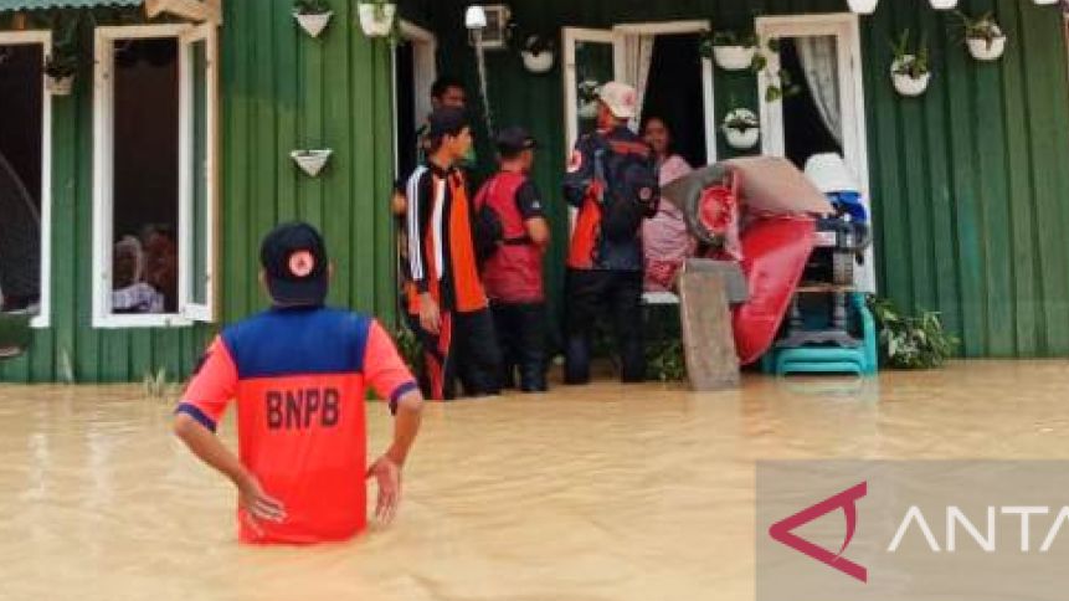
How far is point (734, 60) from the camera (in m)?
8.297
